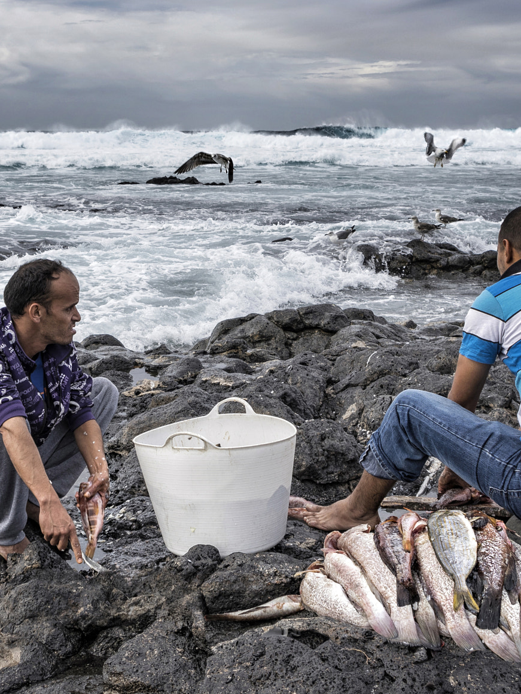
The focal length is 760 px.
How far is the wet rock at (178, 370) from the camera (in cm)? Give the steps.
Edge pixels: (163, 383), (200, 361)
Real size: about 31.8 cm
Size in pixels = sqrt((200 - 163)^2 + (383 - 361)^2) = 43 px
Depth = focal length * real size / size in pixels = 760 * 31.8 / 43 = 562.0 cm
